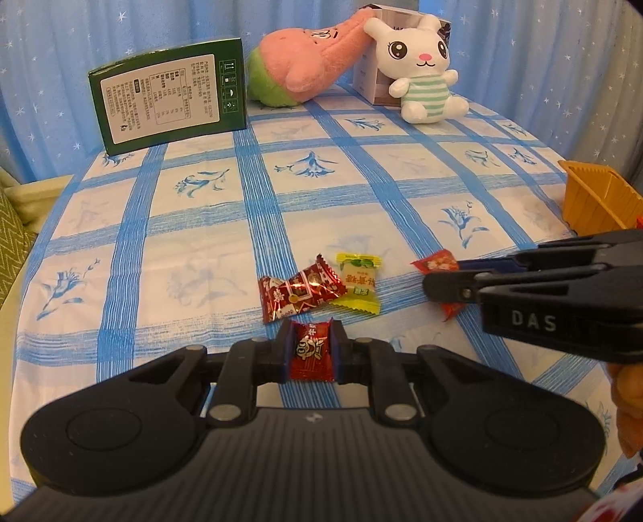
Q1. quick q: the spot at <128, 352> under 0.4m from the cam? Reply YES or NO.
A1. YES

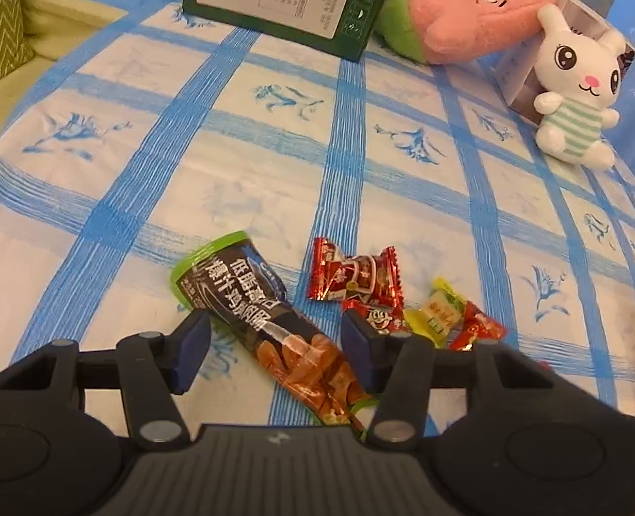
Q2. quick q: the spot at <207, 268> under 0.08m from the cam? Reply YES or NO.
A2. NO

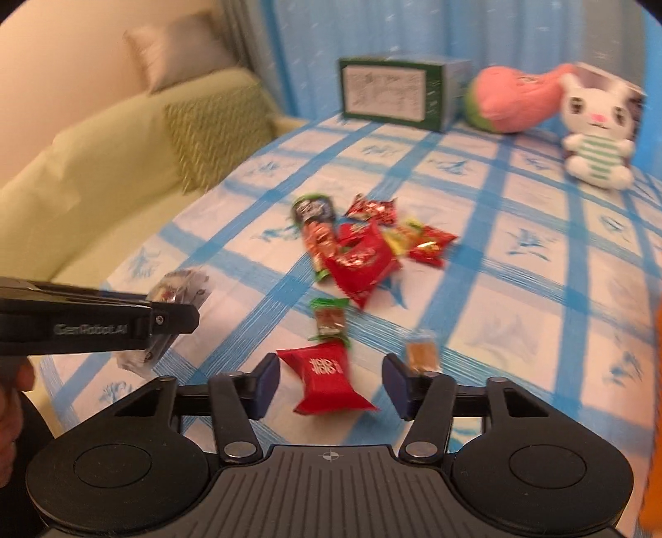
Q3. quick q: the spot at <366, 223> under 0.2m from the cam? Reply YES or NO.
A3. NO

